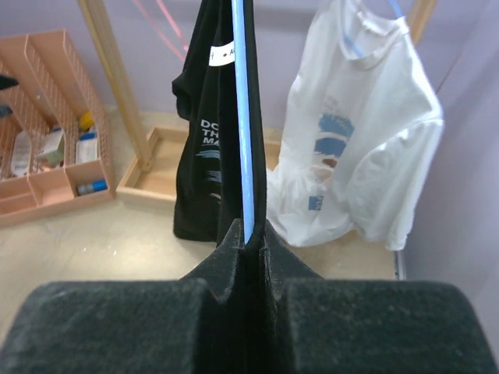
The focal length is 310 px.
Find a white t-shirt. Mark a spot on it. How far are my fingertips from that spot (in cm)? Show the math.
Where the fingertips would meet: pixel (252, 223), depth ≈ 15.0 cm
White t-shirt: pixel (364, 117), depth ≈ 46.4 cm
Ahead = object depth - fingertip depth = 46.4 - 15.0 = 31.4 cm
Right of the fingertips ≈ 16.8 cm
Down from the fingertips ≈ -12.8 cm
Straight-line distance = √(ahead² + right² + down²) = √(31.4² + 16.8² + (-12.8)²) = 37.8 cm
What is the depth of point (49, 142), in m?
0.795
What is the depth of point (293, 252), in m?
0.699
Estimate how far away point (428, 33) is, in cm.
63.9
